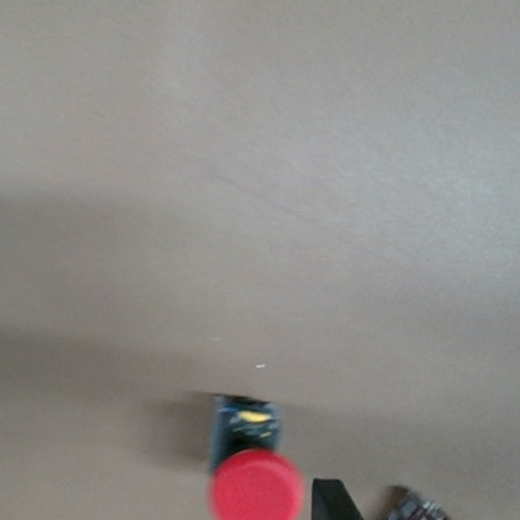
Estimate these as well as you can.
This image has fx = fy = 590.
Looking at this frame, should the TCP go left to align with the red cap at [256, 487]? nope
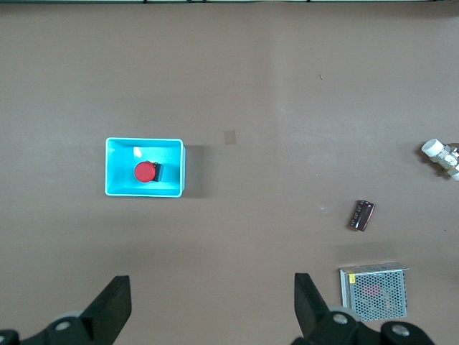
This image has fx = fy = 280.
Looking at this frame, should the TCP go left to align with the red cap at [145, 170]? yep
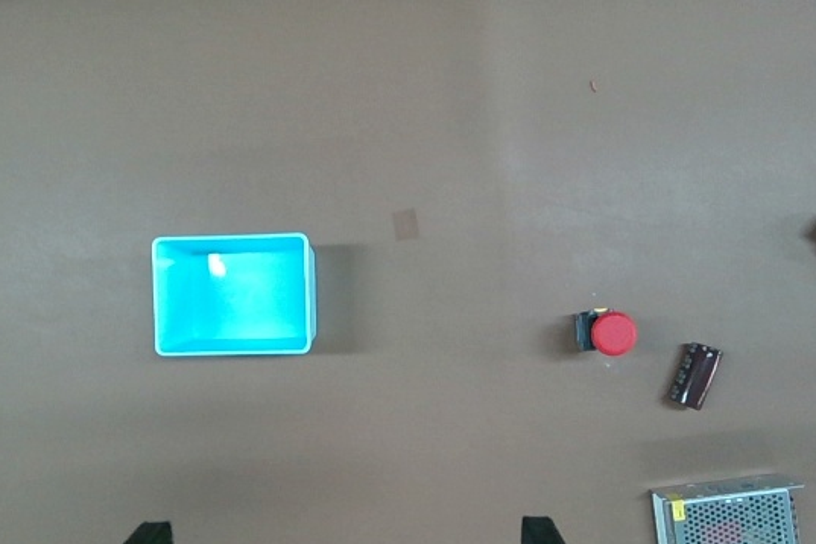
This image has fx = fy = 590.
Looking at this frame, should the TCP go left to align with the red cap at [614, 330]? nope
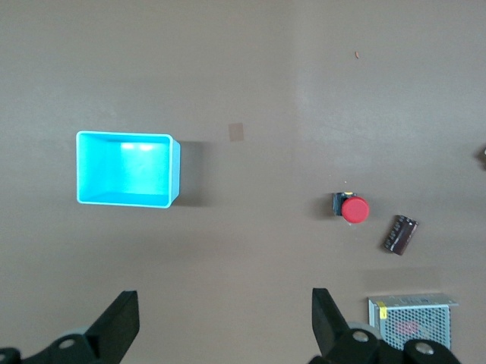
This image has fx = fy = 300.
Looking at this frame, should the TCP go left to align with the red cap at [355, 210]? nope
